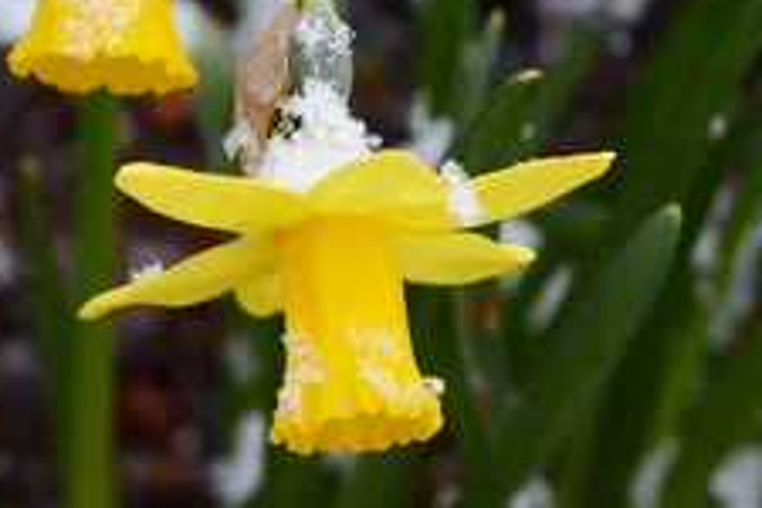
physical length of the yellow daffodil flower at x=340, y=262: 2 inches
